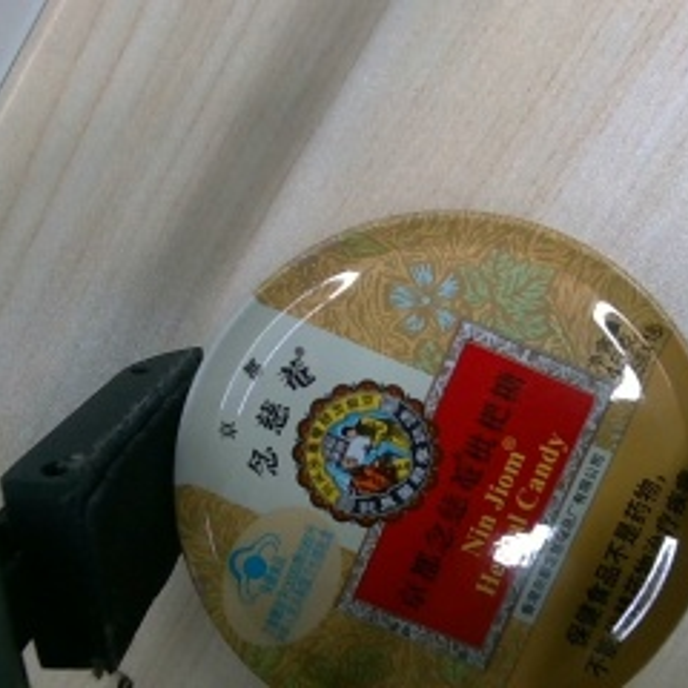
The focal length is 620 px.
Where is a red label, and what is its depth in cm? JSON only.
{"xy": [511, 411], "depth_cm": 7.8}
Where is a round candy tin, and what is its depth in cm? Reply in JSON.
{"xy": [445, 457], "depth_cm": 7.8}
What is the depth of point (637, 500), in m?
0.08
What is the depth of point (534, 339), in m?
0.08
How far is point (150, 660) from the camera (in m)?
0.10
